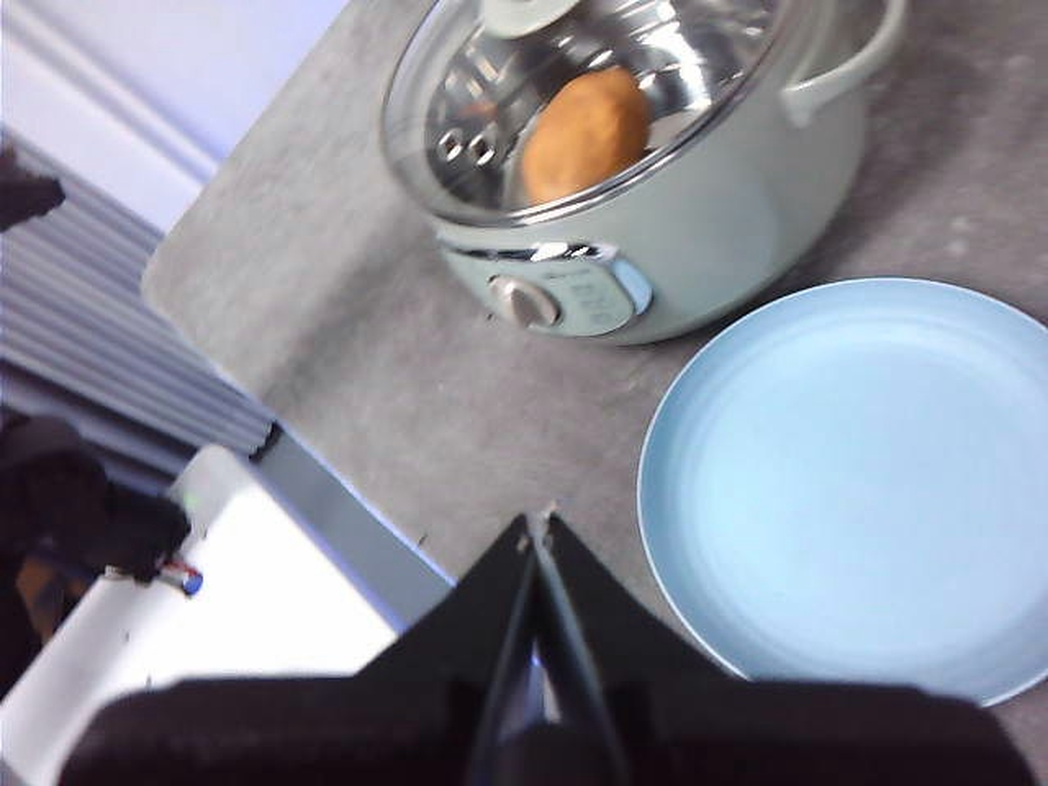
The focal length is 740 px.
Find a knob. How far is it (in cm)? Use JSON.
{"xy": [526, 303], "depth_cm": 37.8}
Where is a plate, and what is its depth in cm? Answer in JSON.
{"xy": [842, 487], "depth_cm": 34.5}
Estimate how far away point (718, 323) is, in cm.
42.2
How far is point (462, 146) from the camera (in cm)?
42.8
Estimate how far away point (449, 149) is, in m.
0.423
